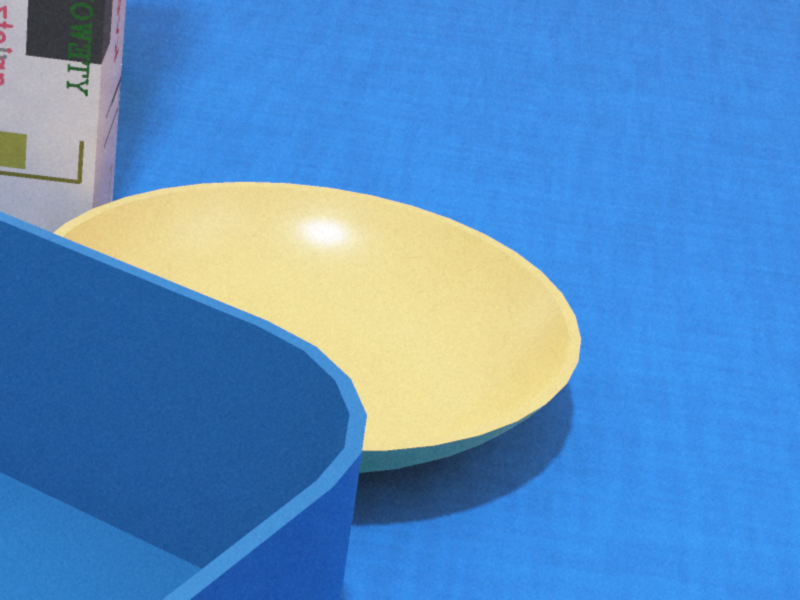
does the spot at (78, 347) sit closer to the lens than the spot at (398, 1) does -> yep
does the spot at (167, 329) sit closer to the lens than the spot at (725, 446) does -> yep
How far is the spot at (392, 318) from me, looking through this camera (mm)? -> 527
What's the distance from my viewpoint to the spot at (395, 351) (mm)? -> 515
